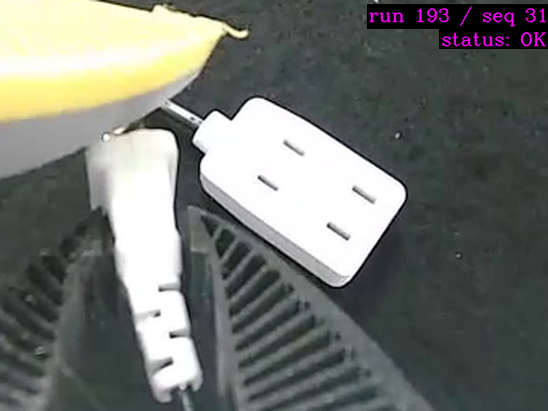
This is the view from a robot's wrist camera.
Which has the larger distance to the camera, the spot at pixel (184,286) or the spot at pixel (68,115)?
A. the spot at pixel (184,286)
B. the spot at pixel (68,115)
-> A
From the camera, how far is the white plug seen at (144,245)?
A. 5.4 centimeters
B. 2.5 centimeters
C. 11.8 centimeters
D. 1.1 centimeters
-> C
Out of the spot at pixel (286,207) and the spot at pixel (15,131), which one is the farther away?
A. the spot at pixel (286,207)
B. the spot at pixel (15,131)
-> A
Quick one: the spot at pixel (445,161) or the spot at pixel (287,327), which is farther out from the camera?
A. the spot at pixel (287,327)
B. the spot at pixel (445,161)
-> B
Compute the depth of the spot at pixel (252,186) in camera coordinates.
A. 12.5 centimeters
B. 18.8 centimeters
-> B
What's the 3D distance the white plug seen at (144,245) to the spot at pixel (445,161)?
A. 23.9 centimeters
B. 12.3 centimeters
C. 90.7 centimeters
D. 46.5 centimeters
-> B
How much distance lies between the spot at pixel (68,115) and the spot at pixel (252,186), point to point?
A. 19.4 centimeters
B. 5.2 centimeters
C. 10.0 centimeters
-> C
